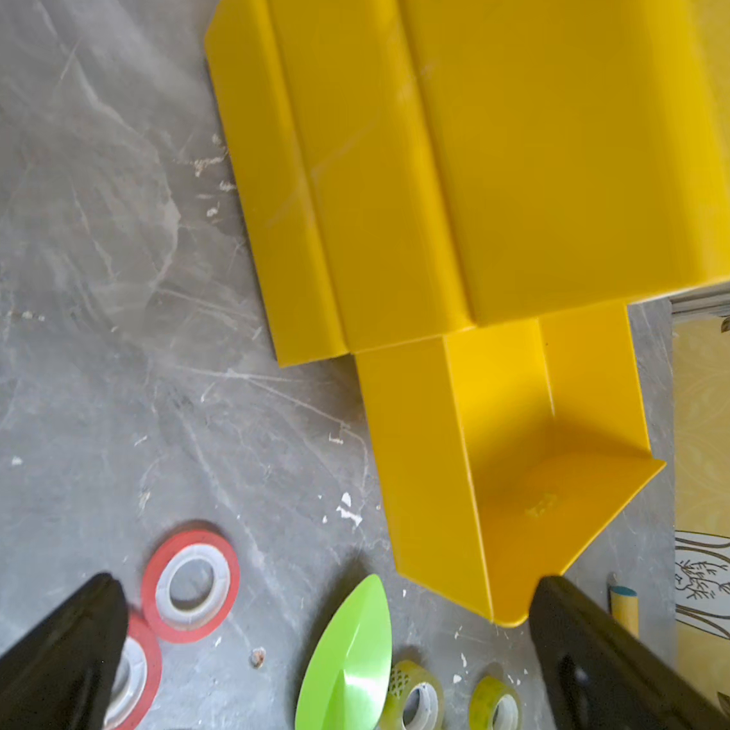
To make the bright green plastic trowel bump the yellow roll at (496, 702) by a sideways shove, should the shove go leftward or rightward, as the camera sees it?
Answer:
rightward
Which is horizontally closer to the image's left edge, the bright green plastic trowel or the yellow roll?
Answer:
the bright green plastic trowel
